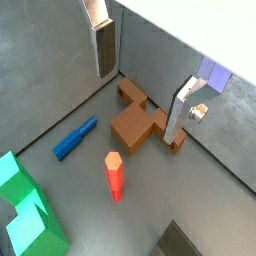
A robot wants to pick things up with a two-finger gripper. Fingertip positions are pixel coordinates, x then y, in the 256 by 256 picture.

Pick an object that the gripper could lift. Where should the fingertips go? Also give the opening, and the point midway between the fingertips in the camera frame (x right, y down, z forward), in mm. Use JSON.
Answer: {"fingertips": [[99, 177], [129, 172]], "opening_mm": 43, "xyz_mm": [-14, 50, 226]}

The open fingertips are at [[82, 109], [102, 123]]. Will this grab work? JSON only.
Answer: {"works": false, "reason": "off_balance"}

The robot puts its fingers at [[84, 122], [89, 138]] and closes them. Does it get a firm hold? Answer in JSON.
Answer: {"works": true}

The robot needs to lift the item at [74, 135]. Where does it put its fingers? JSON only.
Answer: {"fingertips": [[56, 141], [76, 159]]}

